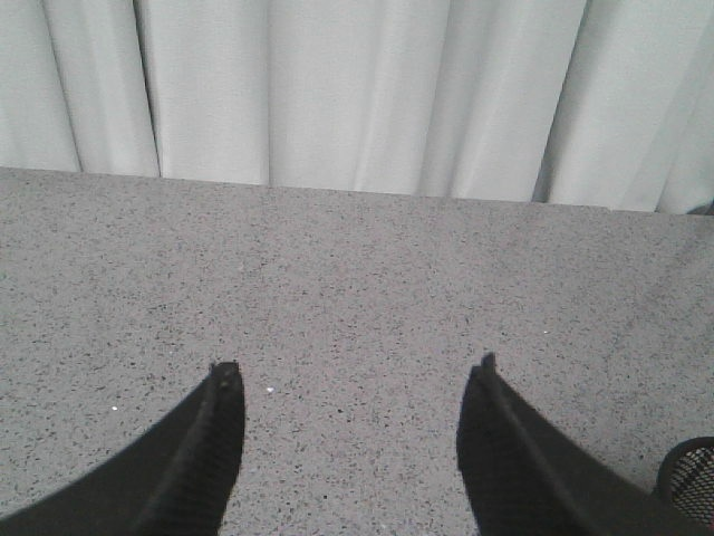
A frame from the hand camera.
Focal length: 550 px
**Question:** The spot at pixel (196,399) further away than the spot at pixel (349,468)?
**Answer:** No.

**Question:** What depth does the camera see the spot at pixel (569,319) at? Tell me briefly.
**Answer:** Roughly 46.7 centimeters.

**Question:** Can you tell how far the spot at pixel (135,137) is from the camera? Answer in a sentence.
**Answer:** The spot at pixel (135,137) sits about 51.8 centimeters away.

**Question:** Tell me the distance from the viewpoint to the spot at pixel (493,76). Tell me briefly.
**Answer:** About 52.3 centimeters.

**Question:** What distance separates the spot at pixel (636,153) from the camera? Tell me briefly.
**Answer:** Around 58.6 centimeters.

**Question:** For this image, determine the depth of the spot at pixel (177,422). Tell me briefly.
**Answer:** Maybe 8.5 centimeters.

